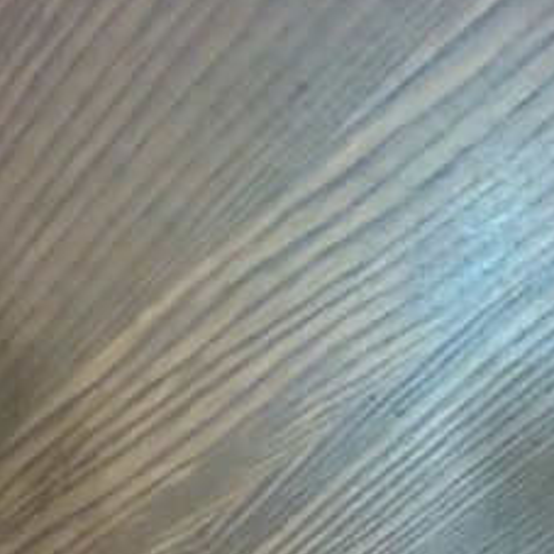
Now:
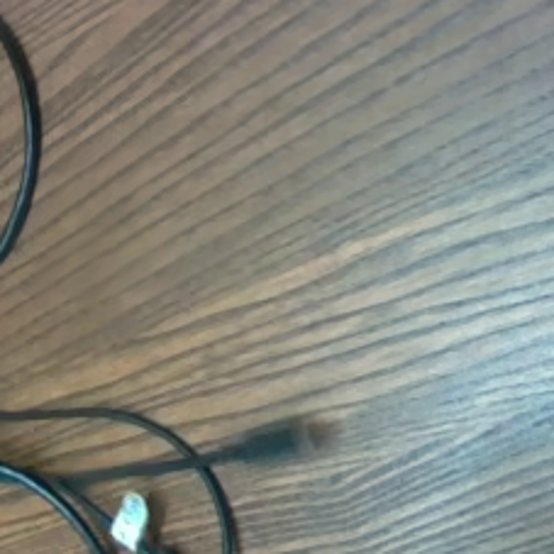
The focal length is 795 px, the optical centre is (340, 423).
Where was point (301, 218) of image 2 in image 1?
[95, 301]
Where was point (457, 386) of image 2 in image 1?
[278, 413]
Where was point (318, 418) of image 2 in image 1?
[169, 481]
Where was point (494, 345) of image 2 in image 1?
[297, 364]
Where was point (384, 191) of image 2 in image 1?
[157, 254]
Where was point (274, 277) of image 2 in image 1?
[89, 363]
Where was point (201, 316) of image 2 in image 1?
[38, 419]
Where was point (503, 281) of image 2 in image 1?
[286, 303]
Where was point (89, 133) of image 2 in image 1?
out of view
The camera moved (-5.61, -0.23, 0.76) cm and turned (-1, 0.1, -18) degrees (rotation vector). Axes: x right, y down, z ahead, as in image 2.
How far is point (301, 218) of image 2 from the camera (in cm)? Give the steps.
Match in image 1: (95, 301)
Lens distortion: small
Without the rotation = (95, 301) rotated by (1, -0.1, 18) degrees = (145, 217)
Parallax in x = 145 − 301 = -156 px
Pixels from centre = 145 − 340 = -195 px
Depth = (focal length × move right − pixels from centre × move ahead) ÷ parallax = (795 × (-5.61) − (-195) × 0.76) ÷ (-156) = (-4459.95 − (-148.2)) ÷ (-156) = -4311.75 ÷ (-156) = 27.6 cm
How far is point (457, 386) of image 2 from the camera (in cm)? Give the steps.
Match in image 1: (278, 413)
Lens distortion: small
Without the rotation = (278, 413) rotated by (1, -0.1, 18) degrees = (285, 380)
Parallax in x = 285 − 457 = -172 px
Pixels from centre = 285 − 340 = -55 px
Depth = (focal length × move right − pixels from centre × move ahead) ÷ parallax = (795 × (-5.61) − (-55) × 0.76) ÷ (-172) = (-4459.95 − (-41.8)) ÷ (-172) = -4418.15 ÷ (-172) = 25.7 cm
